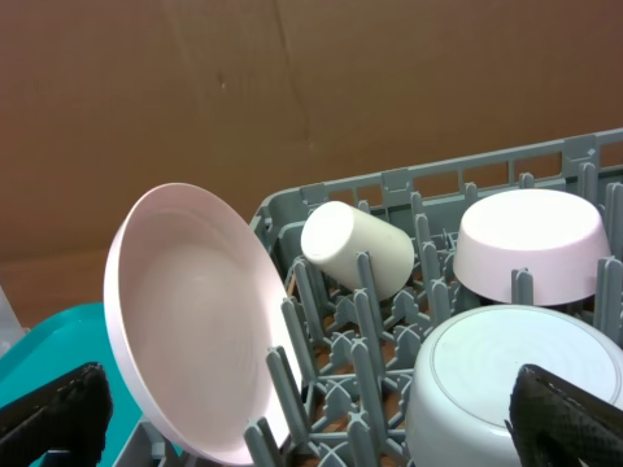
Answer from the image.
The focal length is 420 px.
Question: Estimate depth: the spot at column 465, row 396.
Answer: approx. 19.2cm

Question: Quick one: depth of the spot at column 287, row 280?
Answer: approx. 47.6cm

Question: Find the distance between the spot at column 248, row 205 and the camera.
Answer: approx. 67.2cm

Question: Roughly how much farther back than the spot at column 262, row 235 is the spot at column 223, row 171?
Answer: approx. 21.4cm

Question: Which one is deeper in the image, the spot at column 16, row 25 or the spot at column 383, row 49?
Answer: the spot at column 16, row 25

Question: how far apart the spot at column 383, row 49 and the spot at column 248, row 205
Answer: approx. 30.4cm

